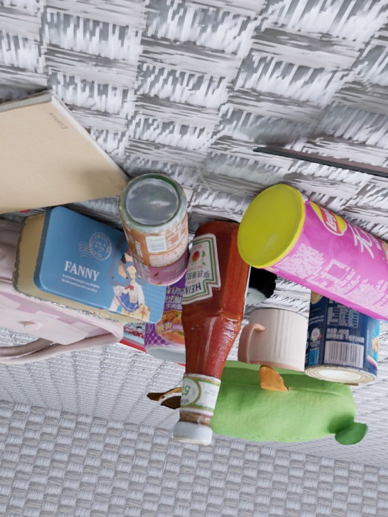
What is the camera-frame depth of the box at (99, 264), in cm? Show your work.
Opposite edges: (18, 243), (166, 288)
True span across the view ~ 16.0 cm
Span in pixels = sqrt((166 - 18)**2 + (288 - 243)**2) = 155 px
Focal length ~ 660 px
Distance from the camera = focal length * true span / span in pixels = 660 * 16.0 / 155 = 68.1 cm
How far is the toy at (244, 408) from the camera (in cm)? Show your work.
Opposite edges: (148, 393), (367, 429)
True span across the view ~ 26.1 cm
Span in pixels = sqrt((367 - 148)**2 + (429 - 393)**2) = 222 px
Distance from the camera = focal length * true span / span in pixels = 660 * 26.1 / 222 = 77.6 cm
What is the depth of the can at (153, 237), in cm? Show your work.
Opposite edges: (152, 173), (157, 285)
True span across the view ~ 10.4 cm
Span in pixels = sqrt((157 - 152)**2 + (285 - 173)**2) = 112 px
Distance from the camera = focal length * true span / span in pixels = 660 * 10.4 / 112 = 61.3 cm
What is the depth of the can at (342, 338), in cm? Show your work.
Opposite edges: (328, 298), (328, 381)
True span across the view ~ 8.8 cm
Span in pixels = 381 - 298 = 83 px
Distance from the camera = focal length * true span / span in pixels = 660 * 8.8 / 83 = 70.0 cm
